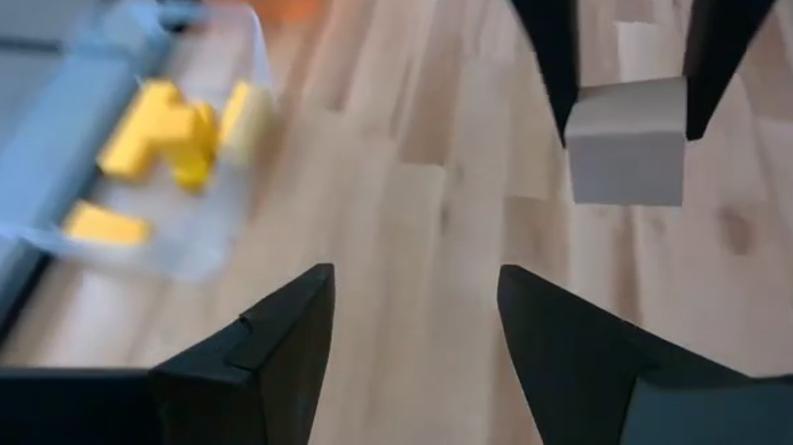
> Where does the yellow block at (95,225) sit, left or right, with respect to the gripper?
Pretty sure it's left.
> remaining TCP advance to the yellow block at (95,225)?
About 18.9 cm, forward only.
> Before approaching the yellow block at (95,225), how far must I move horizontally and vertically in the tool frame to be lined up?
Shift 21.9 cm left and 5.9 cm down.
